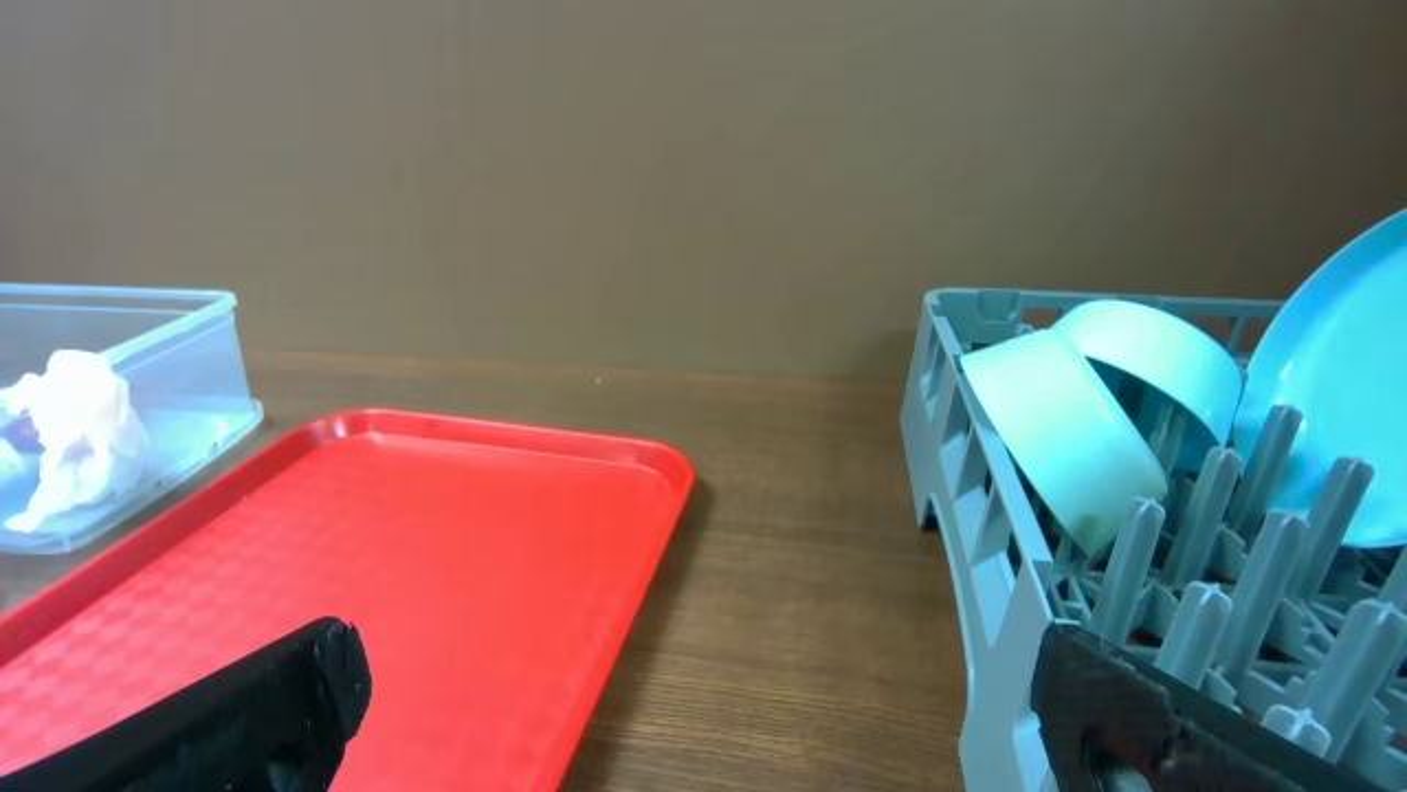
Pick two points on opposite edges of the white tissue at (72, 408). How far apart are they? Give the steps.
Physical size: about 9.1 cm
Opposite edges: (71, 350), (76, 504)
Apparent size = sqrt((76 - 71)^2 + (504 - 350)^2) = 154 px
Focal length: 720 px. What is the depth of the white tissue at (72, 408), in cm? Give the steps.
Depth = focal length * physical size / apparent size = 720 * 9.1 / 154 = 42.5 cm
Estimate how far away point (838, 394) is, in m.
0.599
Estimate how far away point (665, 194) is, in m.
0.581
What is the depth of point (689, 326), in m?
0.627
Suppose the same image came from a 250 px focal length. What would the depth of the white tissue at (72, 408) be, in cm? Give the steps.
Depth = focal length * physical size / apparent size = 250 * 9.1 / 154 = 14.8 cm
